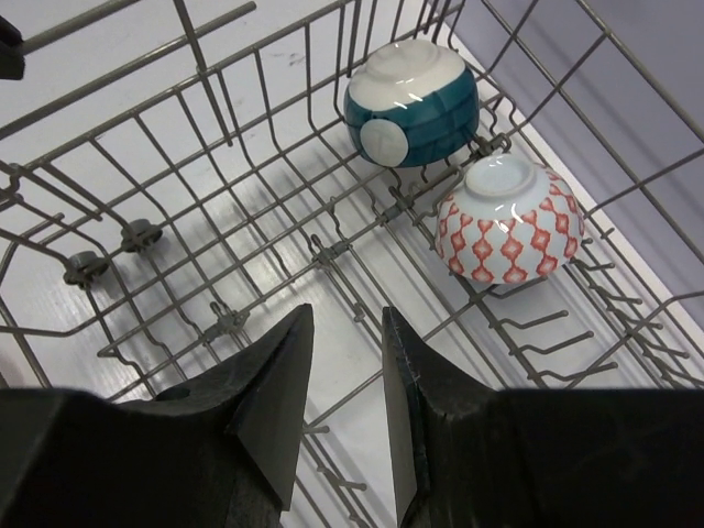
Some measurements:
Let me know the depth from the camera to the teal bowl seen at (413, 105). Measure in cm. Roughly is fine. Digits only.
32
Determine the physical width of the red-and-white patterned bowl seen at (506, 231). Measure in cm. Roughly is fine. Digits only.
11
